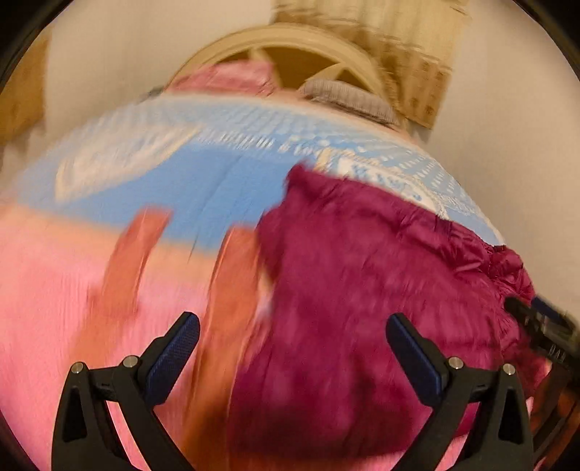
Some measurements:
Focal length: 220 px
> Estimate the distance from the camera to the surface at (207,240). Answer in a sentence.
From the viewpoint of this photo, the surface at (207,240) is 21.8cm away.
> What is the depth separation between the surface at (319,400) and the surface at (261,123), the farther of the two? Answer in a sentence.
The depth of the surface at (261,123) minus the depth of the surface at (319,400) comes out to 42.4cm.
> At what distance from the camera does the surface at (379,86) appear? Answer in a sentence.
Relative to the camera, the surface at (379,86) sits at a depth of 118.7cm.
> Report the depth value at the surface at (241,249). Answer in a sentence.
The distance between the camera and the surface at (241,249) comes out to 21.9cm.
> How far is the surface at (419,193) from where the picture was taken? Answer in a sentence.
From the lens, the surface at (419,193) is about 45.5cm away.
> how far away is the surface at (364,244) from the camera in this shot
Answer in a sentence.
The camera sees the surface at (364,244) at a depth of 21.2cm.
